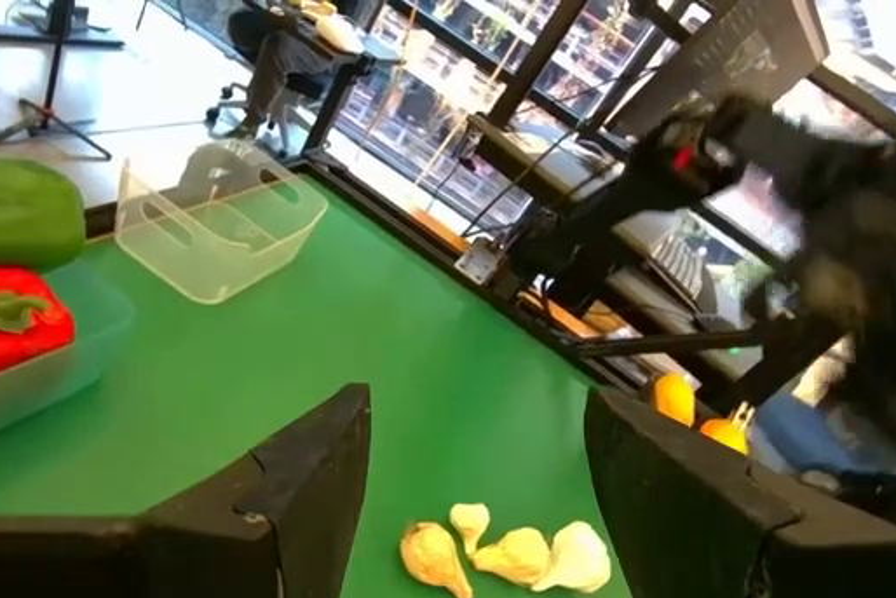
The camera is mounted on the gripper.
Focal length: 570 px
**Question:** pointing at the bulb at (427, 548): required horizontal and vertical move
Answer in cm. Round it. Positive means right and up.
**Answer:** [0, -25]

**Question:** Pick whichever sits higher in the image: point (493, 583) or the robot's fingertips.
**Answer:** the robot's fingertips

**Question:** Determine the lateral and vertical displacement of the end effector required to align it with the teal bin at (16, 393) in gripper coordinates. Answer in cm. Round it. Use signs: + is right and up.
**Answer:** [-25, -10]

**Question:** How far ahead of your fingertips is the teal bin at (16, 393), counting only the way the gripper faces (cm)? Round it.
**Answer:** 20

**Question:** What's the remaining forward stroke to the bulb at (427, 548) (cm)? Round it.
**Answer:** 24

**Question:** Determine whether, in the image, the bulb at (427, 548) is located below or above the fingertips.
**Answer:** below

